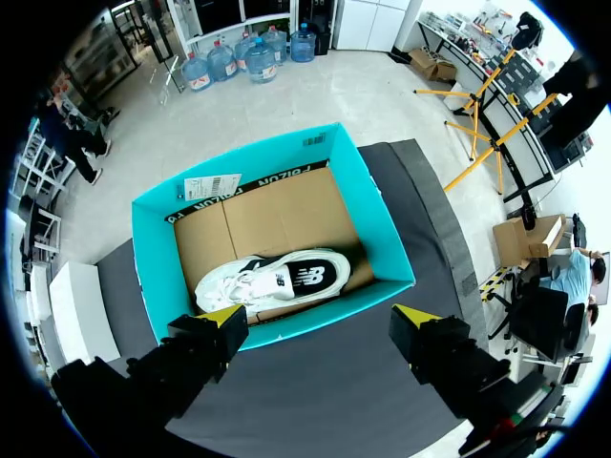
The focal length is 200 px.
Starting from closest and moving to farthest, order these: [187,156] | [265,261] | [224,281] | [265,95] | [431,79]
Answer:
[224,281]
[265,261]
[187,156]
[265,95]
[431,79]

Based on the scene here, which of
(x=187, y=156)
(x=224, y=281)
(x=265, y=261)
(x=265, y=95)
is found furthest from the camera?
(x=265, y=95)

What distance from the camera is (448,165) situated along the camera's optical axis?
1420mm

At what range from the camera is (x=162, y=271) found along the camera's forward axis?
0.949ft

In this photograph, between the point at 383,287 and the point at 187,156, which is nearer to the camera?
the point at 383,287

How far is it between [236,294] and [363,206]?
0.259 m

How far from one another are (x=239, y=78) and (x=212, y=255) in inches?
82.39

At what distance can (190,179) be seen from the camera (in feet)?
0.925

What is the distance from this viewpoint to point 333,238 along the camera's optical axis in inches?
16.17

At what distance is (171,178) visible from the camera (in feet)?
0.837

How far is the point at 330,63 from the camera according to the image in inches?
63.93

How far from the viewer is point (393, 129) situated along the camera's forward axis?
1.450 m

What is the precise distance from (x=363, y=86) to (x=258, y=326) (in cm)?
212.0

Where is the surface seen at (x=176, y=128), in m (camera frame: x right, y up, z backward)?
(-1.339, 0.993, -1.313)

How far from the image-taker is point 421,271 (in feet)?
1.368

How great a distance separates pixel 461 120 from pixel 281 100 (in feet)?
6.531

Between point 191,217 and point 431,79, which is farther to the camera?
point 431,79

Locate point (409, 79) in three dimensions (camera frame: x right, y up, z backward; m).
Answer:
(1.058, 1.844, -1.673)

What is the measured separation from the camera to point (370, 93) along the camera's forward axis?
5.037ft

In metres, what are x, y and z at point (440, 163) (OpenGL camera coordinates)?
(1.031, 0.610, -1.416)

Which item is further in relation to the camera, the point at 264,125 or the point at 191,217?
the point at 264,125

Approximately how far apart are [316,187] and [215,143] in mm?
1343

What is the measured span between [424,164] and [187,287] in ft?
2.206
